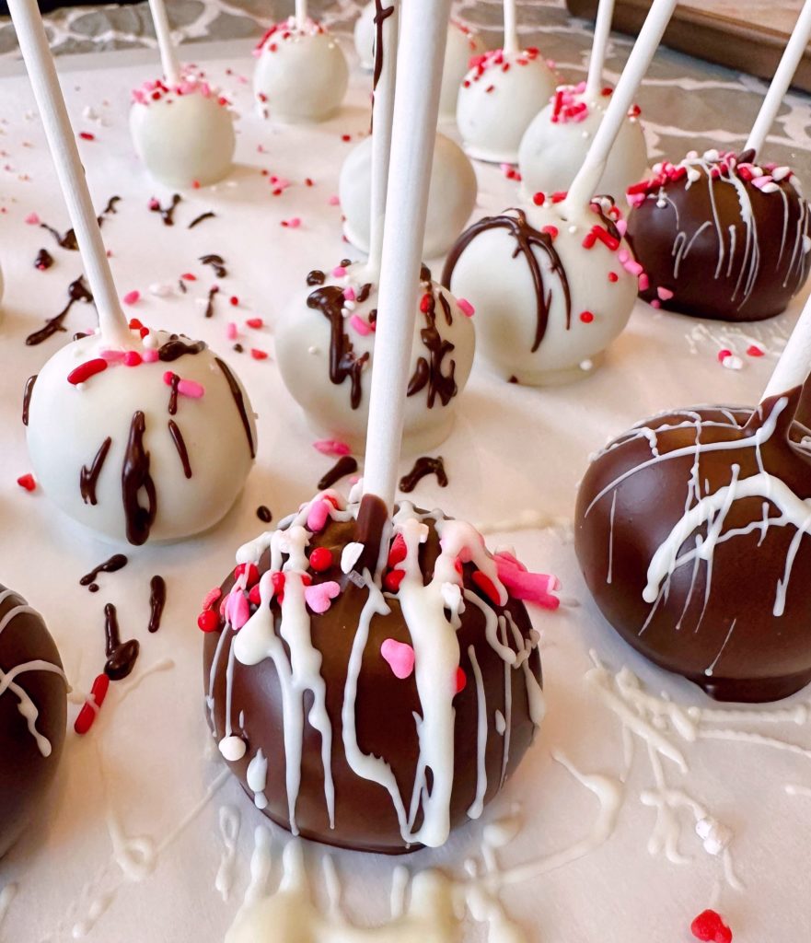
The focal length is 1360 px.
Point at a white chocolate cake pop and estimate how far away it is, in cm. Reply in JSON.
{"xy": [141, 436], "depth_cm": 21.3}
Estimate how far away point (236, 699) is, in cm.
18.2
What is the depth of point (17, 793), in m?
0.177
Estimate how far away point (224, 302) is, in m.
0.297
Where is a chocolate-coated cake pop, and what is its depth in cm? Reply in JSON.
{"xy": [372, 675], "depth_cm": 17.4}
